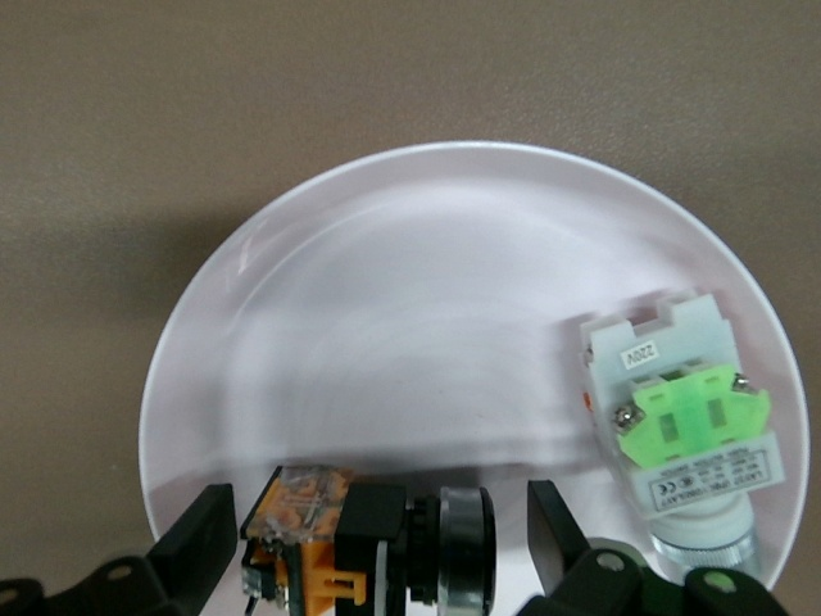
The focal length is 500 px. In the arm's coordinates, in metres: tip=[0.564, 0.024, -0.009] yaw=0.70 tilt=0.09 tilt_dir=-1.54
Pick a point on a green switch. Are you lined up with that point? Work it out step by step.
Green switch: at (686, 443)
Going straight down, the gripper lands at: (380, 490)
Error right in the image: about 0.080 m
Error up in the image: about 0.035 m
Image right, in the arm's axes = (cos(yaw), sin(yaw)) = (cos(0.70), sin(0.70)) = (0.765, 0.644)
Image up, in the arm's axes = (-sin(yaw), cos(yaw)) = (-0.644, 0.765)
Move = error right * image right + error up * image up = 0.080 * (0.765, 0.644) + 0.035 * (-0.644, 0.765) = (0.039, 0.078) m
New position = tip + move = (0.564, 0.024) + (0.039, 0.078) = (0.603, 0.102) m
Length of the move = sqrt(0.039^2 + 0.078^2) = 0.087 m
Lined up (within 0.02 m)? 0.087 >= 0.02, so no
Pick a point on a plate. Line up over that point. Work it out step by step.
Plate: at (386, 334)
Going straight down, the gripper lands at: (380, 490)
Error right in the image: about 0.003 m
Error up in the image: about 0.055 m
Image right, in the arm's axes = (cos(yaw), sin(yaw)) = (cos(0.70), sin(0.70)) = (0.765, 0.644)
Image up, in the arm's axes = (-sin(yaw), cos(yaw)) = (-0.644, 0.765)
Move = error right * image right + error up * image up = 0.003 * (0.765, 0.644) + 0.055 * (-0.644, 0.765) = (-0.033, 0.044) m
New position = tip + move = (0.564, 0.024) + (-0.033, 0.044) = (0.531, 0.068) m
Length of the move = sqrt((-0.033)^2 + 0.044^2) = 0.055 m
Already lined up (within 0.02 m)? 0.055 >= 0.02, so no
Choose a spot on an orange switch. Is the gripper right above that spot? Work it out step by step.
Orange switch: at (366, 534)
Going straight down, the gripper lands at: (380, 490)
Error right in the image: about 0.001 m
Error up in the image: about 0.010 m (as if seen from straight overhead; perspective puts the point's pixel below the landing spot)
Image right, in the arm's axes = (cos(yaw), sin(yaw)) = (cos(0.70), sin(0.70)) = (0.765, 0.644)
Image up, in the arm's axes = (-sin(yaw), cos(yaw)) = (-0.644, 0.765)
Move = error right * image right + error up * image up = 0.001 * (0.765, 0.644) + 0.010 * (-0.644, 0.765) = (-0.006, 0.008) m
New position = tip + move = (0.564, 0.024) + (-0.006, 0.008) = (0.558, 0.032) m
Length of the move = sqrt((-0.006)^2 + 0.008^2) = 0.010 m
Lined up (within 0.02 m)? 0.010 < 0.02, so yes
